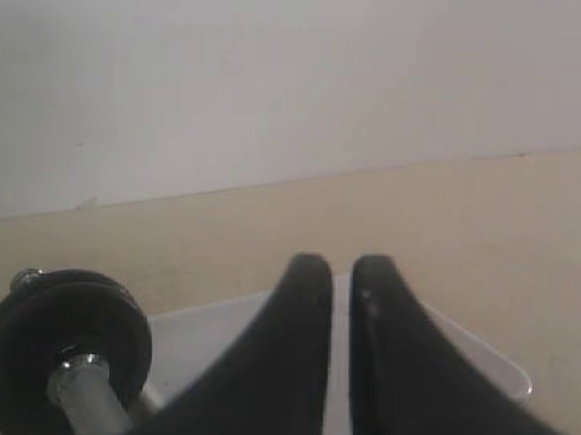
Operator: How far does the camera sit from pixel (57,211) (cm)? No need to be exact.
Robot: 68 cm
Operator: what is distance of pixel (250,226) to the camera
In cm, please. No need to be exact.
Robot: 69 cm
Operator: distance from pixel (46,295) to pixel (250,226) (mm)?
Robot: 315 mm
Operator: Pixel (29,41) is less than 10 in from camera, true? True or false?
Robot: false
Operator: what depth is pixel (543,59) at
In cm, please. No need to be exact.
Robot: 94 cm
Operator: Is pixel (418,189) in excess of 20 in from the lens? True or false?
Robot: true
